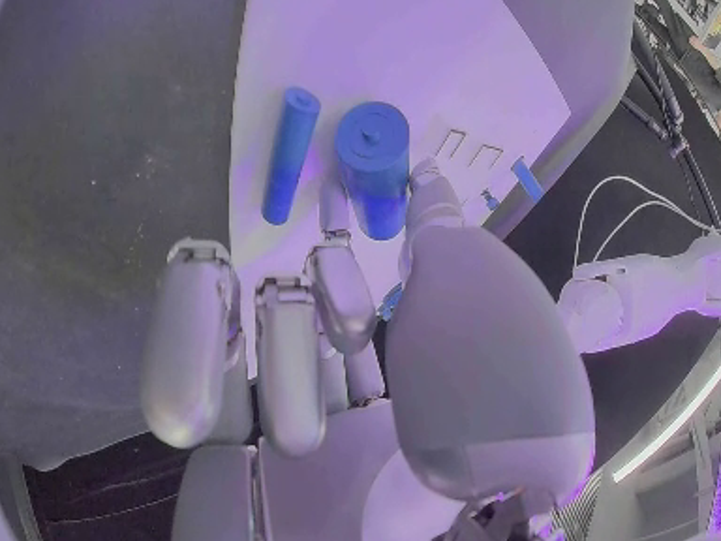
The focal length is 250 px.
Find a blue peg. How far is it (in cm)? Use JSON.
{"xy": [291, 151], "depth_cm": 8.6}
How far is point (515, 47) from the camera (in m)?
0.132
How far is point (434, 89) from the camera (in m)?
0.125
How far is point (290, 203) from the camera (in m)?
0.104
